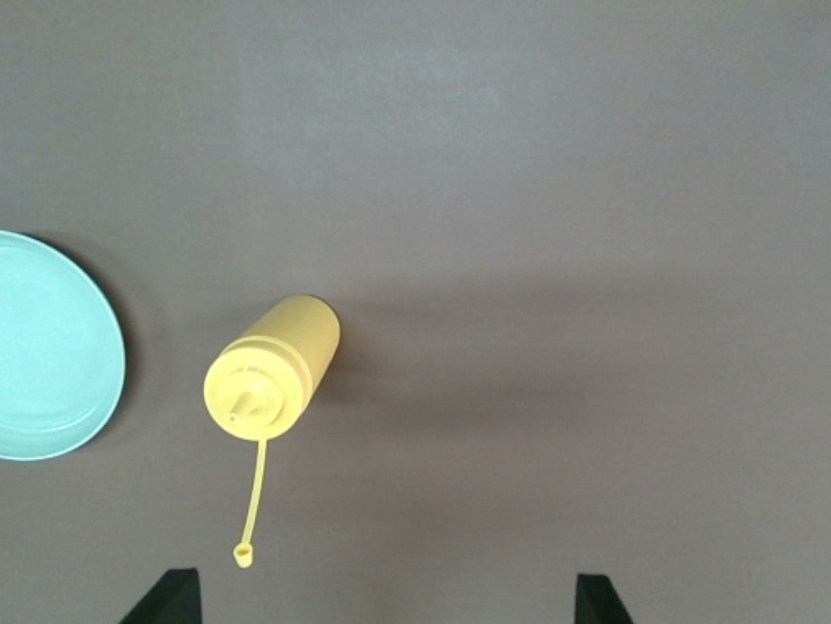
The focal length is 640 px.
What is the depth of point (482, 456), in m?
0.58
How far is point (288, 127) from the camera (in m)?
0.50
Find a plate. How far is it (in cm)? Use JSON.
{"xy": [13, 335], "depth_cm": 54.2}
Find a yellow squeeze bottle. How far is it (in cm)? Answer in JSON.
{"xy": [259, 386], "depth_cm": 38.3}
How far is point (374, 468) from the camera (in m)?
0.58
